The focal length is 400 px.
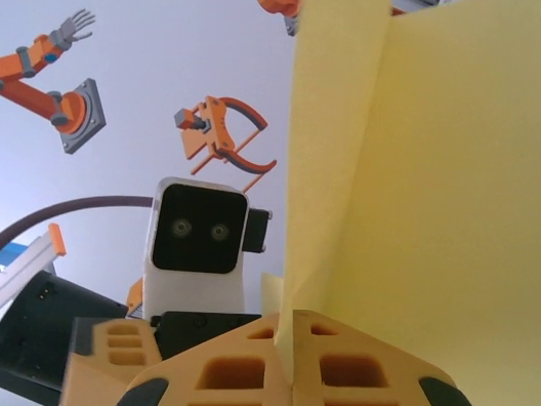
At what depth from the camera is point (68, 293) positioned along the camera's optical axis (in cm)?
24.0

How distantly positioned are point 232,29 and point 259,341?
0.68 m

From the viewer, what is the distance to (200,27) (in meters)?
0.67

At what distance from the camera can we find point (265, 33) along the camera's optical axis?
68.6 cm

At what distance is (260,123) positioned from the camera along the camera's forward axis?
696mm

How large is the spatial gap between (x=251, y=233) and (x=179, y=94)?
522 mm

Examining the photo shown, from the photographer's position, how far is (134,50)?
0.65 m

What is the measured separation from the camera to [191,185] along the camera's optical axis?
7.45 inches

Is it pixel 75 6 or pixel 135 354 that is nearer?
pixel 135 354

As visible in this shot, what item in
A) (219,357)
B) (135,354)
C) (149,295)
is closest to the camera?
(219,357)

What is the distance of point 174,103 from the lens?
2.193 feet

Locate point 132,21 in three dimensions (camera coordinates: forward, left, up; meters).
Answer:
(0.647, 0.222, 0.294)

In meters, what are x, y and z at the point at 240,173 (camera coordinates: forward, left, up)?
(0.696, 0.051, 0.050)

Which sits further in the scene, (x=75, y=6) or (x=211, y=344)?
(x=75, y=6)

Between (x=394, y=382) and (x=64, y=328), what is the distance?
0.22 m

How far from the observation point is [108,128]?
25.56 inches

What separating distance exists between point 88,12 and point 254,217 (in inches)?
23.42

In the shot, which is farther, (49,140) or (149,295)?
(49,140)

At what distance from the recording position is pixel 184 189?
18.8 cm

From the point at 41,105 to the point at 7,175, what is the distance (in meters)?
0.12

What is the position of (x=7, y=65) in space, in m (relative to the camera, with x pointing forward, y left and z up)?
(0.611, 0.394, 0.207)

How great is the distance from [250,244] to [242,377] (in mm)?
131

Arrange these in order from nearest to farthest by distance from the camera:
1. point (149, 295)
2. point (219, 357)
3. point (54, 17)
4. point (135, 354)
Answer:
1. point (219, 357)
2. point (135, 354)
3. point (149, 295)
4. point (54, 17)
